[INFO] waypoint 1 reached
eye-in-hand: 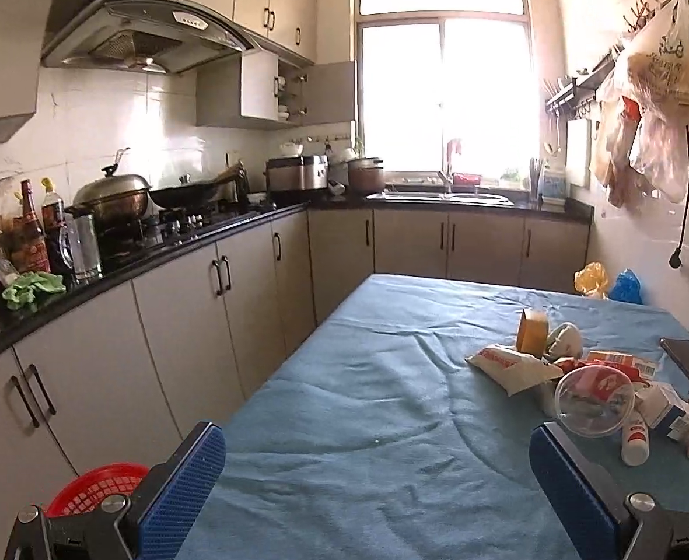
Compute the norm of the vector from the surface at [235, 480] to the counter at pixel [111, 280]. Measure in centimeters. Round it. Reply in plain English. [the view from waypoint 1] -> About 72 centimeters, straight-line.
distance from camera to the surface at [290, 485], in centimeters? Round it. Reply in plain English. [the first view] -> The camera is 26 centimeters from the surface at [290, 485].
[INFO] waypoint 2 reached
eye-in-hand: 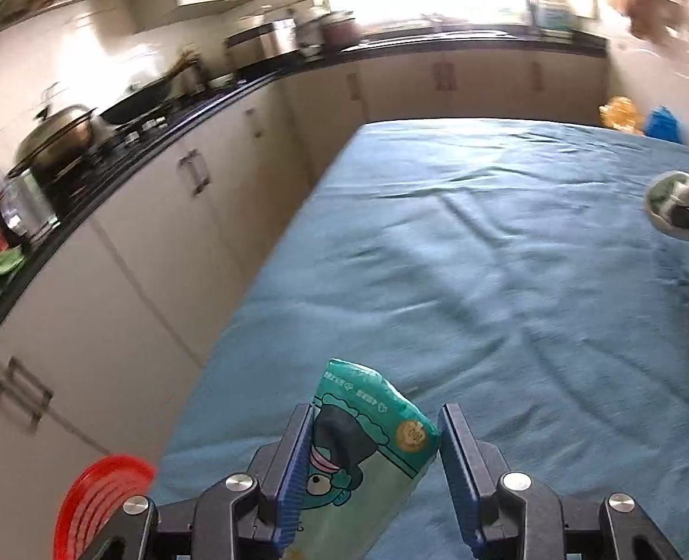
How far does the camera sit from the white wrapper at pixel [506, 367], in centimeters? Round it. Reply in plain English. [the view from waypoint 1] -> Estimated at 36 centimeters.
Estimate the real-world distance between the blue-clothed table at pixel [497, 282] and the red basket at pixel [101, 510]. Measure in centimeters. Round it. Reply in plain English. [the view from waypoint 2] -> Around 47 centimeters.
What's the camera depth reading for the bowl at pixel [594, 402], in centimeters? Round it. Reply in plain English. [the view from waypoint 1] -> It's about 29 centimeters away.
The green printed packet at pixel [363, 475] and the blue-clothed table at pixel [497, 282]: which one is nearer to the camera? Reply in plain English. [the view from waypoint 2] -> The green printed packet.
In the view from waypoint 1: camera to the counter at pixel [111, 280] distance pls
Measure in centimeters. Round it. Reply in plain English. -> 76 centimeters from the camera.
